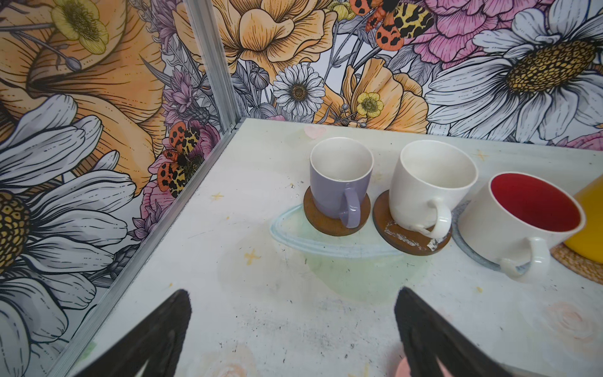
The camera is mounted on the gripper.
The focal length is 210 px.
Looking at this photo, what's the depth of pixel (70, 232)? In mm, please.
280 mm.
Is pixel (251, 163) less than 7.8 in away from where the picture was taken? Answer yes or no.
No.
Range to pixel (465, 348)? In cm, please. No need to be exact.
6 cm.
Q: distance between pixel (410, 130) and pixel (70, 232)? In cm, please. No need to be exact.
64 cm.
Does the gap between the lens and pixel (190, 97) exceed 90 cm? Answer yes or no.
No.
